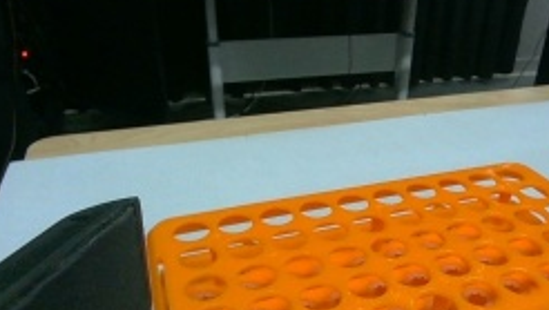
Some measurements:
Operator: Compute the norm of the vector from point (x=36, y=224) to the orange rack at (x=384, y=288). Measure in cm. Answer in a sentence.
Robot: Taking depth into account, point (x=36, y=224) and the orange rack at (x=384, y=288) are 24.8cm apart.
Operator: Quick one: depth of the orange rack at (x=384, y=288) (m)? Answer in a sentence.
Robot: The distance between the lens and the orange rack at (x=384, y=288) is 0.215m.
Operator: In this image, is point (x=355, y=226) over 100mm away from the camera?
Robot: Yes.
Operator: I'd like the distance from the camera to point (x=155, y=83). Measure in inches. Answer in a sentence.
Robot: The camera sees point (x=155, y=83) at a depth of 67.8in.
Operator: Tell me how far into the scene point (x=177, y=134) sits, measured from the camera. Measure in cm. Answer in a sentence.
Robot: The z-distance from the camera to point (x=177, y=134) is 52.7cm.
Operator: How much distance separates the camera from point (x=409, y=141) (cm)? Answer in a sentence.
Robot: In camera coordinates, point (x=409, y=141) has a depth of 46.3cm.
